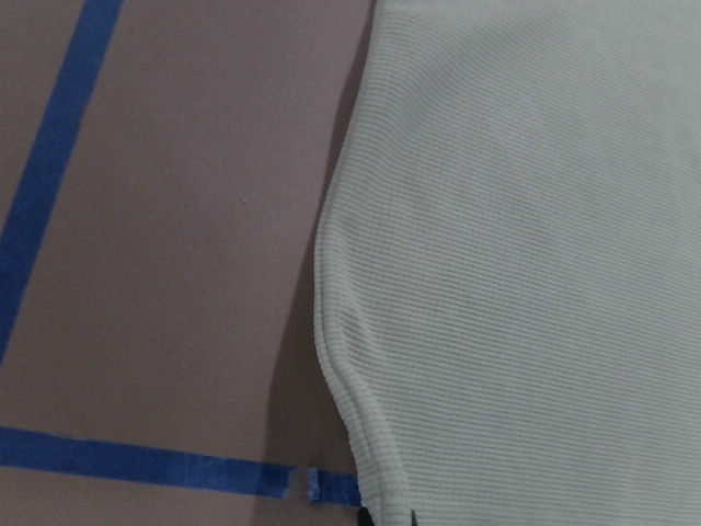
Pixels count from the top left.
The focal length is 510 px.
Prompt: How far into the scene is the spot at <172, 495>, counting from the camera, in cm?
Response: 15.0 cm

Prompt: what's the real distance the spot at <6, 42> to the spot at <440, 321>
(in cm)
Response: 16.3 cm

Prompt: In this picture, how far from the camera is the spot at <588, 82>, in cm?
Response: 22.6 cm

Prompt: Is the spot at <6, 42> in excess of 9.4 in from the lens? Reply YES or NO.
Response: NO

